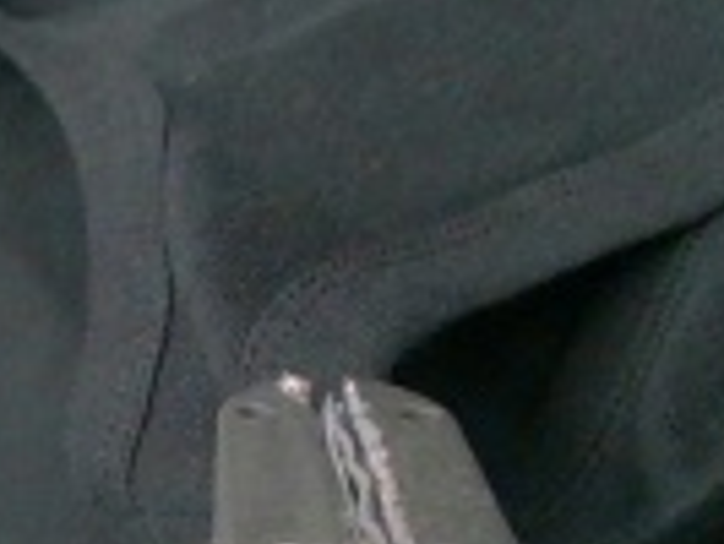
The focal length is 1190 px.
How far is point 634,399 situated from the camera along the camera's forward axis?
0.182 meters

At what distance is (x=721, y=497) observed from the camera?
17.4 centimetres

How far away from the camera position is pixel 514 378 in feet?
0.633

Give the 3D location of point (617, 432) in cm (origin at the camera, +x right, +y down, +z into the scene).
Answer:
(3.7, 2.4, 18.1)

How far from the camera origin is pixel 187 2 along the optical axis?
27.3cm

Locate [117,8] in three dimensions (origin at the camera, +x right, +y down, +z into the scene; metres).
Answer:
(-0.059, -0.062, 0.282)

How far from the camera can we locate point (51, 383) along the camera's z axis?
0.222 meters

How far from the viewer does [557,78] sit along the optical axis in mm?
221

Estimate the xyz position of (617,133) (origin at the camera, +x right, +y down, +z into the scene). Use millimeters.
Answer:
(43, -23, 213)

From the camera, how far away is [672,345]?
0.606 ft

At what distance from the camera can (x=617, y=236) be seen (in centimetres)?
19.5

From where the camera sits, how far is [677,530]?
173 mm
